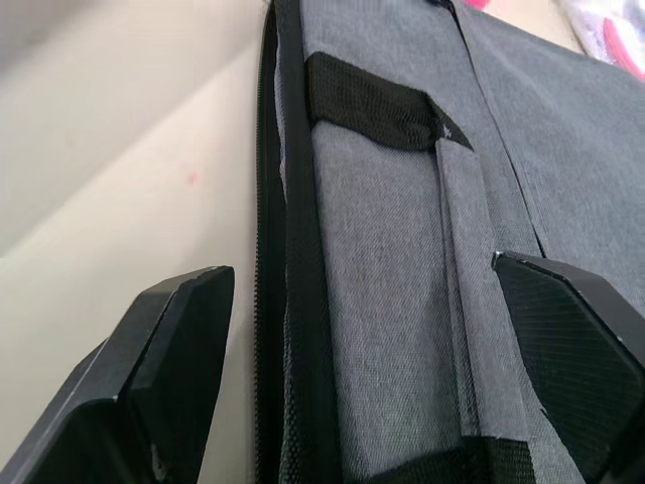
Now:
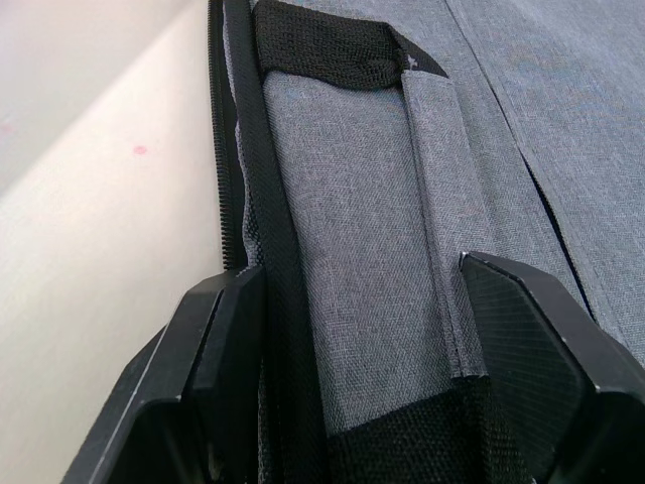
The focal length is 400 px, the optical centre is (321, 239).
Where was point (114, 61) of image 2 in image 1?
[174, 91]
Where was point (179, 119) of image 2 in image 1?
[228, 154]
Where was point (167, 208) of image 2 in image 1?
[211, 237]
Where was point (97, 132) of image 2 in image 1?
[153, 157]
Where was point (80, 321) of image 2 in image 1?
hidden
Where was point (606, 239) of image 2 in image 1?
hidden
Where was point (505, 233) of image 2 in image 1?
hidden
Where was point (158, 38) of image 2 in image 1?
[215, 76]
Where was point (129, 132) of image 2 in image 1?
[182, 161]
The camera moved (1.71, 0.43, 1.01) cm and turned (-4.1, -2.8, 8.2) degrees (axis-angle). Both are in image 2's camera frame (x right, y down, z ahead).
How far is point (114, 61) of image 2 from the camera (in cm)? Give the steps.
In image 1: (174, 91)
Lens distortion: small
Corrected for the turn = (174, 91) rotated by (4.1, 2.8, -8.2) degrees = (170, 82)
Parallax in x = 170 - 114 = 56 px
Pixels from centre = 170 - 321 = -151 px
Depth = (focal length * move right - pixels from centre * move ahead) / parallax = (400 * 1.71 - (-151) * 1.01) / 56 = (684 - (-152.51)) / 56 = 836.51 / 56 = 14.9 cm
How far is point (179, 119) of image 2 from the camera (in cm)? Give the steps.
In image 1: (228, 154)
Lens distortion: small
Corrected for the turn = (228, 154) rotated by (4.1, 2.8, -8.2) degrees = (234, 138)
Parallax in x = 234 - 179 = 55 px
Pixels from centre = 234 - 321 = -87 px
Depth = (focal length * move right - pixels from centre * move ahead) / parallax = (400 * 1.71 - (-87) * 1.01) / 55 = (684 - (-87.87)) / 55 = 771.87 / 55 = 14.0 cm
